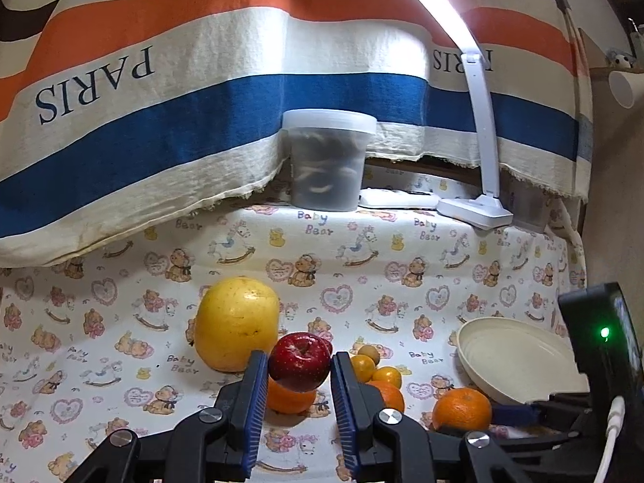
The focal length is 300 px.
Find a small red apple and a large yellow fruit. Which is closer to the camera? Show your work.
Small red apple: at (298, 362), depth ≈ 11.2 cm
Large yellow fruit: at (237, 321), depth ≈ 23.7 cm
Comparison: 11.2 < 23.7
Closer to the camera: small red apple
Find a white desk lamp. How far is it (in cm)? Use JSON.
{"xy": [485, 213], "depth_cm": 30.9}
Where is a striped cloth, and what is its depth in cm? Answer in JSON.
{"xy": [109, 97], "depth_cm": 19.1}
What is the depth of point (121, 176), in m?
0.218
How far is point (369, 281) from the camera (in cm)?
32.8
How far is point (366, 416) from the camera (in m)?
0.078
